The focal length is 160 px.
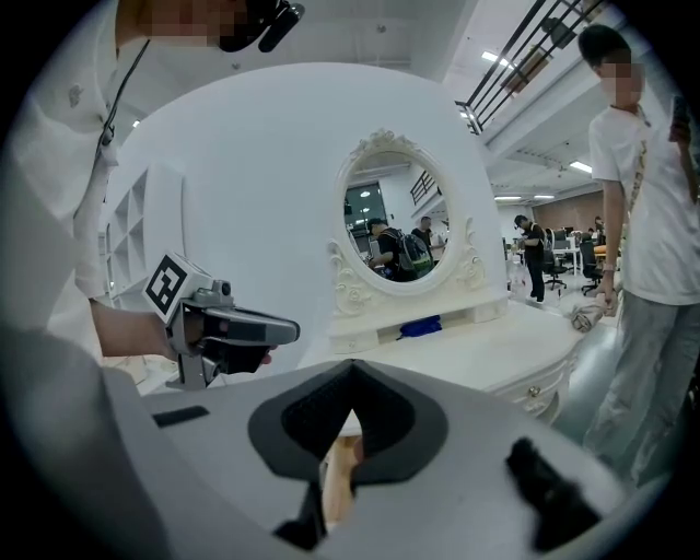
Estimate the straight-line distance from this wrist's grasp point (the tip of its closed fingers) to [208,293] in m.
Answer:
0.175

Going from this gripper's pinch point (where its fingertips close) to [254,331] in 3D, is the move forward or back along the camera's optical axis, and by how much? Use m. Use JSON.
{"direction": "forward", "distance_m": 0.041}

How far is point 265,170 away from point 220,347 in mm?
839

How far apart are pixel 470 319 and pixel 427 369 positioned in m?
0.324

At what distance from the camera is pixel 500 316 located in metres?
0.512

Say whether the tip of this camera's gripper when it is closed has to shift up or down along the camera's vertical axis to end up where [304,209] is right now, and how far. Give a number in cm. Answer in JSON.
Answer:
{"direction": "up", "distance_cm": 35.5}

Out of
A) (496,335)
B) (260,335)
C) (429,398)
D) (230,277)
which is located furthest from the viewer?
(230,277)

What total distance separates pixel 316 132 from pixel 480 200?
0.829 m

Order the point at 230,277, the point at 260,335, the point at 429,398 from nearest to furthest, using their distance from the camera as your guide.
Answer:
1. the point at 429,398
2. the point at 260,335
3. the point at 230,277

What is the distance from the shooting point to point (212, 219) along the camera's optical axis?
0.706 metres

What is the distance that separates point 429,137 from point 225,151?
1085 mm

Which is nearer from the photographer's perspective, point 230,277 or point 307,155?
point 307,155

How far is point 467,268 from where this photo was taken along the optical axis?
62.0 centimetres

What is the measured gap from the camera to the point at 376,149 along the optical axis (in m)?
0.595

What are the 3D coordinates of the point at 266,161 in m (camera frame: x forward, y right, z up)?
(0.654, -0.420, 0.581)

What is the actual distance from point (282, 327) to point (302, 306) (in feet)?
1.869

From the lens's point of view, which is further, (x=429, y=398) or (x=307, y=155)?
(x=307, y=155)

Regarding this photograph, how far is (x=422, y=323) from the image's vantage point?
61.3 centimetres

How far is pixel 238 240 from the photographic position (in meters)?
0.704

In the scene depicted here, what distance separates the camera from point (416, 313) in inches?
22.56

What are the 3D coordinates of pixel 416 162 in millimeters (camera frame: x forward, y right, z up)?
(622, 287, 527)

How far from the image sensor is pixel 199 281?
0.497 ft

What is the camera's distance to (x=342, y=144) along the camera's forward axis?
61.6cm

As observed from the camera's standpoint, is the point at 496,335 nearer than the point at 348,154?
Yes

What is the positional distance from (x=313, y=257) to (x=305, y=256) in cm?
3.5

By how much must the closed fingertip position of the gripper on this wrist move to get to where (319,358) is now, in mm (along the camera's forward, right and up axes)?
(466, -112, -238)

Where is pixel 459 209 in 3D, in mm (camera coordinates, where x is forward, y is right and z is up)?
(599, 459, 300)
